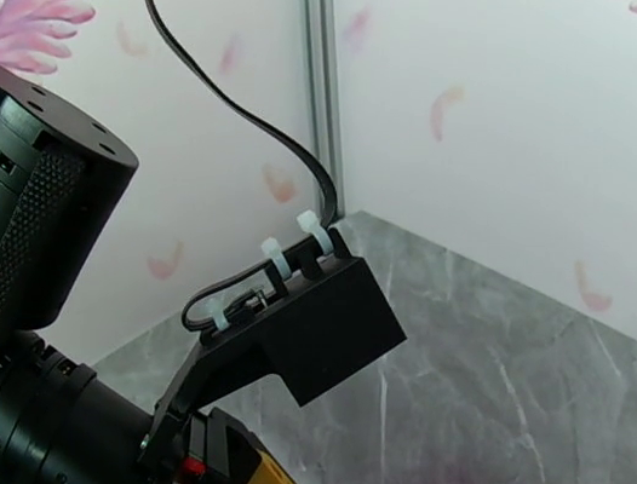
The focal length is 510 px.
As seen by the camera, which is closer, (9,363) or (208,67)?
(9,363)

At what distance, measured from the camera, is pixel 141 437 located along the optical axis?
0.485ft

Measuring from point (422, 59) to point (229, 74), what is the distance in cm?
23.1

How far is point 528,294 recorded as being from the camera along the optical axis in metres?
0.553

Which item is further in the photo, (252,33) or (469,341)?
(252,33)

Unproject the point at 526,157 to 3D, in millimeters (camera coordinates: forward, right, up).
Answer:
(508, 217, 93)

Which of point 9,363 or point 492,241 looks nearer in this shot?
point 9,363

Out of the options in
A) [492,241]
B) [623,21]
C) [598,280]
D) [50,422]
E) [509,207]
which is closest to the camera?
[50,422]

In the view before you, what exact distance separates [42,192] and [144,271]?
1.715ft

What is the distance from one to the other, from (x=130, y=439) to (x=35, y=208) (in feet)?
0.250

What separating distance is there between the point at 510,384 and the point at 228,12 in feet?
1.700

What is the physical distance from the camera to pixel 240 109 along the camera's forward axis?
0.615 metres

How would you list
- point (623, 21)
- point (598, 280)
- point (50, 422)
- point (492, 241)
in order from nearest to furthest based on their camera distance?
1. point (50, 422)
2. point (623, 21)
3. point (598, 280)
4. point (492, 241)

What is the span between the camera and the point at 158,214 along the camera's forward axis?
60.4 centimetres

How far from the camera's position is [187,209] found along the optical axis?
629mm

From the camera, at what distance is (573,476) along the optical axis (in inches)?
13.69

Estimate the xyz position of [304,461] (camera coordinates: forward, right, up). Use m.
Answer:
(0.398, -0.015, -0.180)

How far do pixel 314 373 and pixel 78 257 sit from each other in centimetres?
7.9

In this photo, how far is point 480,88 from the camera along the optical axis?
518 millimetres

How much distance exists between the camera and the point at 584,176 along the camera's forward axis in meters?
0.460

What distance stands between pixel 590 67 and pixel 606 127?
6.1 centimetres

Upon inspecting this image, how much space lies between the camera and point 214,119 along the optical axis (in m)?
0.612

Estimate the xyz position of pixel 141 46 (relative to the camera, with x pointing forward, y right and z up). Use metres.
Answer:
(0.513, -0.202, 0.219)
